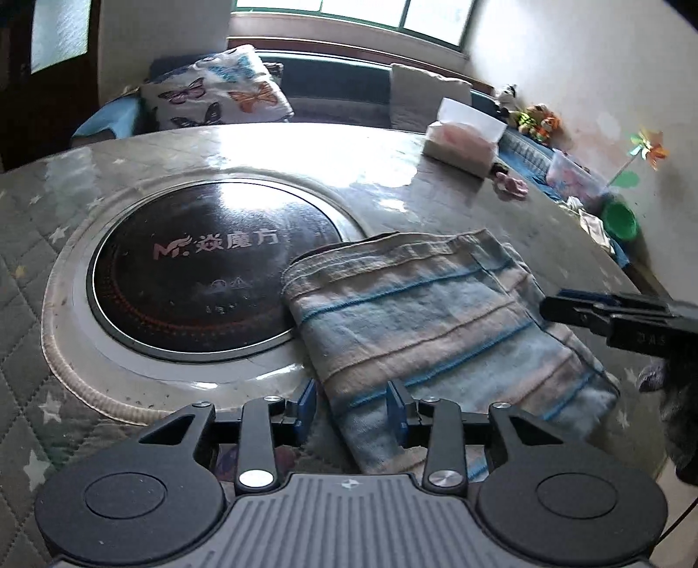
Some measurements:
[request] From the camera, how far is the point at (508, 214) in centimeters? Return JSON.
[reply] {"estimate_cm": 42.5}
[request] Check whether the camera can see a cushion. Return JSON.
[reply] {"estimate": true}
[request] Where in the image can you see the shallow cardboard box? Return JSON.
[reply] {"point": null}
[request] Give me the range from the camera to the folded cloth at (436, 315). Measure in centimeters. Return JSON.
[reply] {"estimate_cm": 21.3}
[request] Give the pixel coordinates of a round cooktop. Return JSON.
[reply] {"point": [205, 267]}
